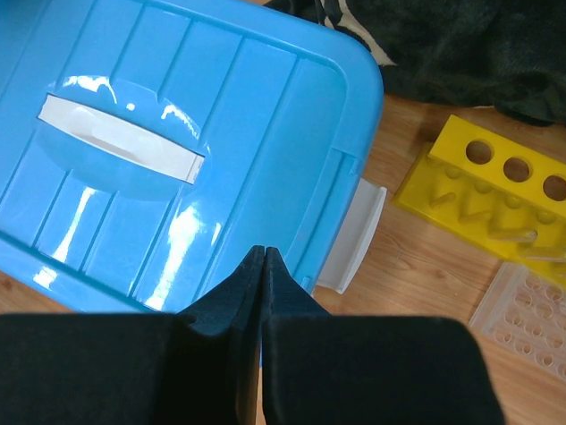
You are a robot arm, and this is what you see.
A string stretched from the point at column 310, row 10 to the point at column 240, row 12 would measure 0.187 metres.
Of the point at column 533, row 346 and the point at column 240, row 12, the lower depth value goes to the point at column 240, row 12.
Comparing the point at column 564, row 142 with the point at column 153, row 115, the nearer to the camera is the point at column 153, row 115.
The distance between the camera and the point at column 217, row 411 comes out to 0.057 metres.
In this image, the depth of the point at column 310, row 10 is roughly 0.387 metres.
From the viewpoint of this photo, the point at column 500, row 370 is 0.347 metres away.
